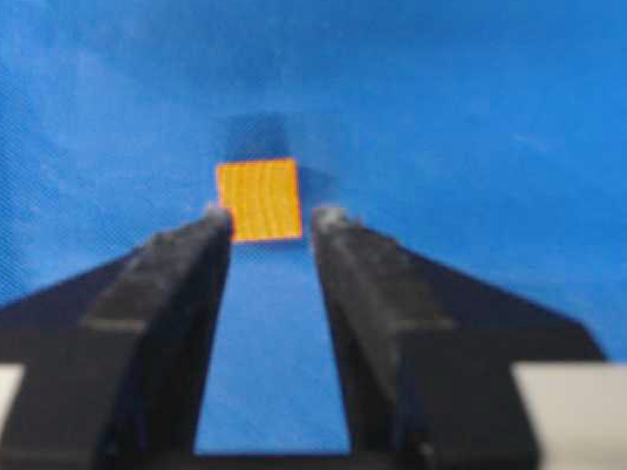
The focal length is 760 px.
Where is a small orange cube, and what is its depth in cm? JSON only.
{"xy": [258, 191], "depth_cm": 23.8}
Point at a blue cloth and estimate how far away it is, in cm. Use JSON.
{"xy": [449, 62], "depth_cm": 26.4}
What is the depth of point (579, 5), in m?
0.264
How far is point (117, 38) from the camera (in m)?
0.263
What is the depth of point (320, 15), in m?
0.264
